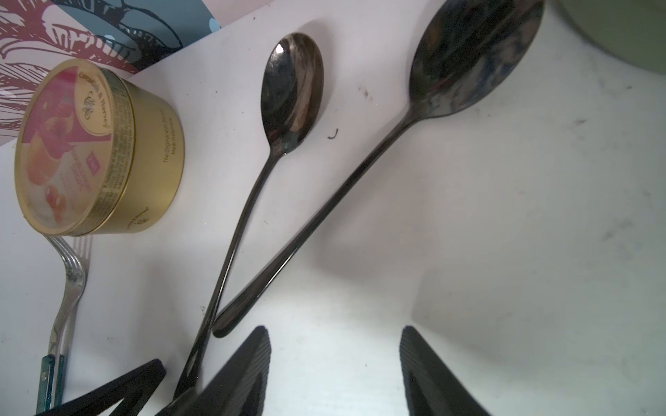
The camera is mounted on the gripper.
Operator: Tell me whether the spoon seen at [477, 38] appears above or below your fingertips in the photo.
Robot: Above
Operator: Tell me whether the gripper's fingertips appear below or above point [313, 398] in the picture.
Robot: Above
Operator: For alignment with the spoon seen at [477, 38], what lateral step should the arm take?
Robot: 5.8 cm right
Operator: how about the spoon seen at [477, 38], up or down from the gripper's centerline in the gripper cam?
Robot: Up
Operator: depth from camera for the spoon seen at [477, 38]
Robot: Approximately 9.5 cm
